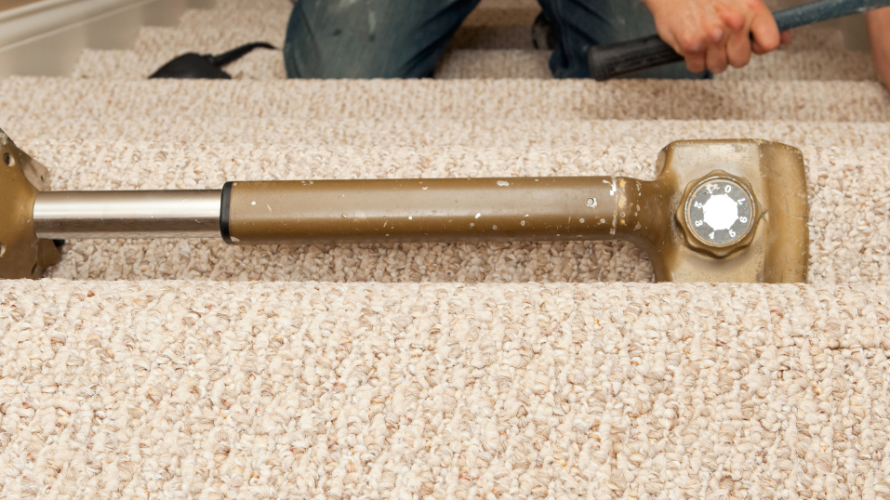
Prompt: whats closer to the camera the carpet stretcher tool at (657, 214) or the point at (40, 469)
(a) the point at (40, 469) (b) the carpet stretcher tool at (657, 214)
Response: (a)

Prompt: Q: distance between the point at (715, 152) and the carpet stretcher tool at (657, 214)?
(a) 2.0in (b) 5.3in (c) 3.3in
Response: (a)

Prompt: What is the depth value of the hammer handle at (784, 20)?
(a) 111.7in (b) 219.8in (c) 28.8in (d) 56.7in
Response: (c)

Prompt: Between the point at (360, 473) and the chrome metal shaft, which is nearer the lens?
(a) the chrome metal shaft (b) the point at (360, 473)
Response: (b)

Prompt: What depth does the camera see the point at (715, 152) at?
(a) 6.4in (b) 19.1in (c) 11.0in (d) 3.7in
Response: (b)

